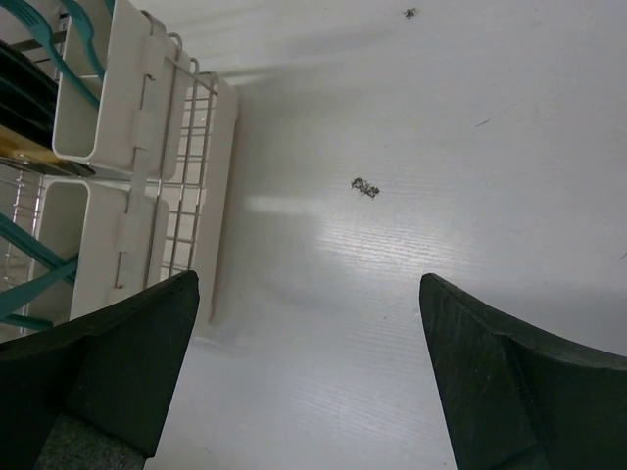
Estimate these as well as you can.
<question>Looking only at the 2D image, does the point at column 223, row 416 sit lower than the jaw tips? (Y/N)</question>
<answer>Y</answer>
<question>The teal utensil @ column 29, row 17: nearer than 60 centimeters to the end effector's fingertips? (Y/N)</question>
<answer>Y</answer>
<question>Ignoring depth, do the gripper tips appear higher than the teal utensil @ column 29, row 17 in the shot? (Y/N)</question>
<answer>N</answer>
